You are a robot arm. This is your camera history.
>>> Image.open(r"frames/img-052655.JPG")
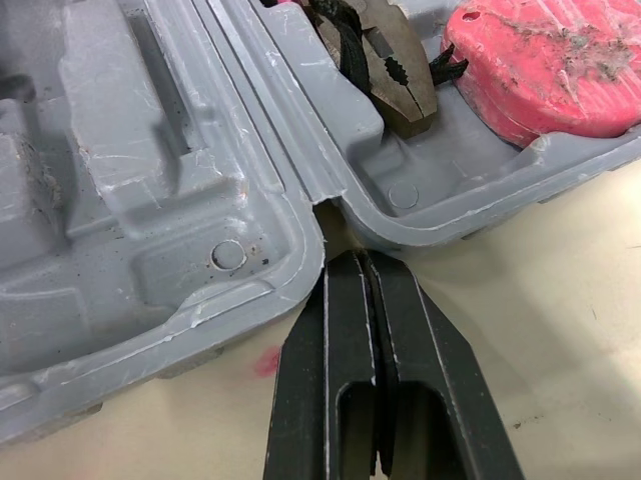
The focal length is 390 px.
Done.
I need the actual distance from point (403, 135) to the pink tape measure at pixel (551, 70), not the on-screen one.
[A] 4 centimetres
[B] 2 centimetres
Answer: A
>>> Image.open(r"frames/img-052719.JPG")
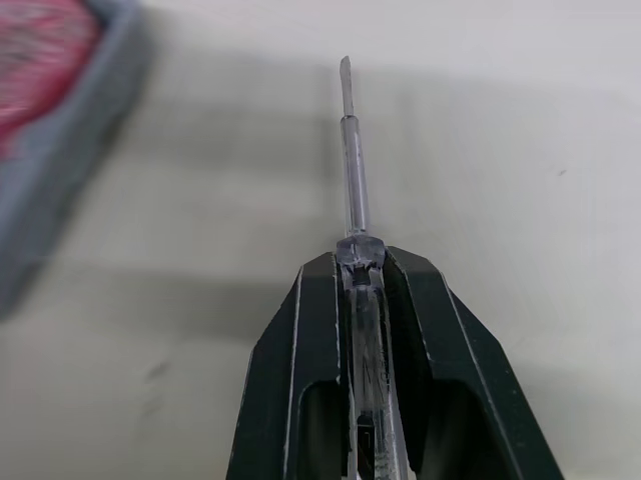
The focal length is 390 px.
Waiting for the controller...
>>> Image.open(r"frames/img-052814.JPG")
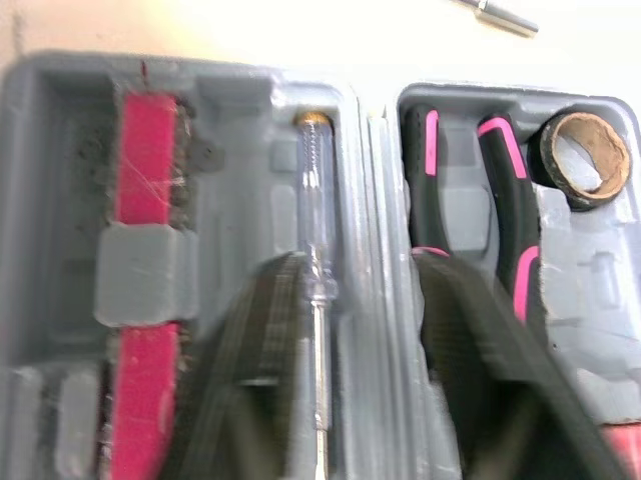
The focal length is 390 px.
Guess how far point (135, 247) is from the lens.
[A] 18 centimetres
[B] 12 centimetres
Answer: B
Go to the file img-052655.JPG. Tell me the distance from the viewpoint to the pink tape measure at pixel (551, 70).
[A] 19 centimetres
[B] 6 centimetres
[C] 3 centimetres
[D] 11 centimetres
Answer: D
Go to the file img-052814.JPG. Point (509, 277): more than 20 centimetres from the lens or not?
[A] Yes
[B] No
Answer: B
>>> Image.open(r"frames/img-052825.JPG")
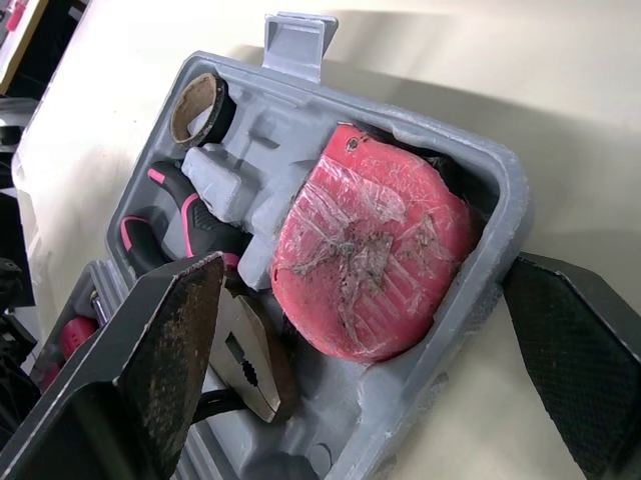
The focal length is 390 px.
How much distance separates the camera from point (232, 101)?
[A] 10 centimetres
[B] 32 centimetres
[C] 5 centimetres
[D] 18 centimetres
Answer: D
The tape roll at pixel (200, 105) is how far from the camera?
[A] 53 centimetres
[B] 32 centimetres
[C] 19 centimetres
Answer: C
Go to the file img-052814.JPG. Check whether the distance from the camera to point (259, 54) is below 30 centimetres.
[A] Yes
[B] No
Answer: A
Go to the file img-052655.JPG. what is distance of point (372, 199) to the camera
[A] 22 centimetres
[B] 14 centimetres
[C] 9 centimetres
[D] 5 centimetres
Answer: C
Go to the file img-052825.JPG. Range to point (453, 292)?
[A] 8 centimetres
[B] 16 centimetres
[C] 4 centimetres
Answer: A
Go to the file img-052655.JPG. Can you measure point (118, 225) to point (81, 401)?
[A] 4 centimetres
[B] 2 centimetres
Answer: A
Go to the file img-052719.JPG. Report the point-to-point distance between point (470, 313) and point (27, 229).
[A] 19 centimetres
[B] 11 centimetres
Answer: B
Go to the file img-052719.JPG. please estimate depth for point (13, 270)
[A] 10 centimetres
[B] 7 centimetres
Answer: A
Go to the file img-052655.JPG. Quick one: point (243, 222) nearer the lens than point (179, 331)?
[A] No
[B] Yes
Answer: A
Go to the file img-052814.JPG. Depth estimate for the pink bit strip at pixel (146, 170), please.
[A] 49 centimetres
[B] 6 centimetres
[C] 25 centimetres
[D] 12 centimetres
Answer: D
